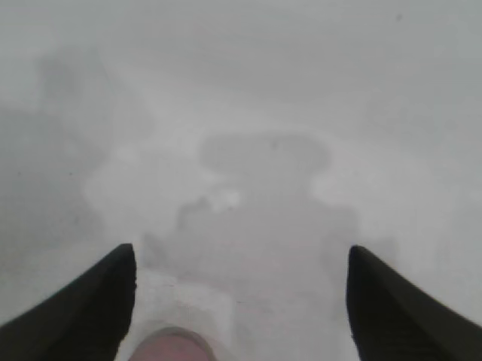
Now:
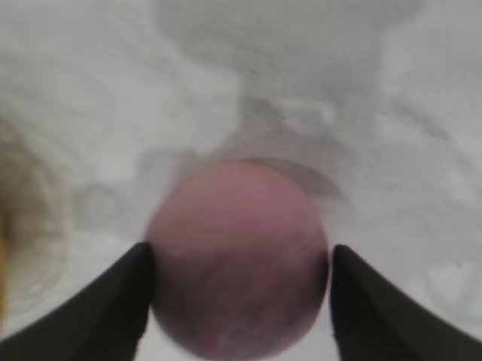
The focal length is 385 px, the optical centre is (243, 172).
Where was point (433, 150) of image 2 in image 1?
[269, 316]
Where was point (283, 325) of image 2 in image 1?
out of view
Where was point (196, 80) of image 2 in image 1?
[146, 290]
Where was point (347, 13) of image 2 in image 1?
[217, 253]
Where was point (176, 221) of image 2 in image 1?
out of view
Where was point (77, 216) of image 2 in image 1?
out of view
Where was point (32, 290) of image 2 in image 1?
out of view
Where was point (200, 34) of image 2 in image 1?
[148, 268]
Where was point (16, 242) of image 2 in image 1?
out of view
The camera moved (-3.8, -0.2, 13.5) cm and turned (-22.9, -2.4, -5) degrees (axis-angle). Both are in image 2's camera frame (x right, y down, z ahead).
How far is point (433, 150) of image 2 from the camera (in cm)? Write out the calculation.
Same point in image 1: (269, 316)
Lens distortion: small
Without the rotation = (269, 316) rotated by (22.9, 2.4, 5) degrees = (278, 159)
Disparity in x = 278 − 433 = -155 px
Pixels from centre = 278 − 243 = 35 px
Depth = (focal length × move right − pixels from centre × move ahead) ÷ disparity = (385 × (-3.8) − 35 × 13.5) ÷ (-155) = (-1463 − 472.5) ÷ (-155) = -1935.5 ÷ (-155) = 12.5 cm
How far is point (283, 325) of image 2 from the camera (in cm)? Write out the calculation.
Same point in image 1: out of view, so can't triangulate
Depth ≈ 10.6 cm
